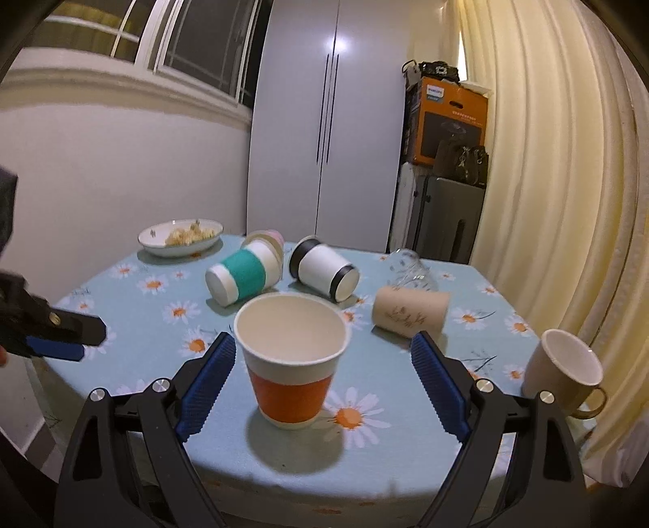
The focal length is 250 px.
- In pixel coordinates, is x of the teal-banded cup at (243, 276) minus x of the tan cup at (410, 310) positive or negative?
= negative
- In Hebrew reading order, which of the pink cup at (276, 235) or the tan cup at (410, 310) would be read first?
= the tan cup
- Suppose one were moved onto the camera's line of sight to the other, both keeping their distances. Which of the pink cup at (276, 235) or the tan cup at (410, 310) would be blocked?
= the pink cup
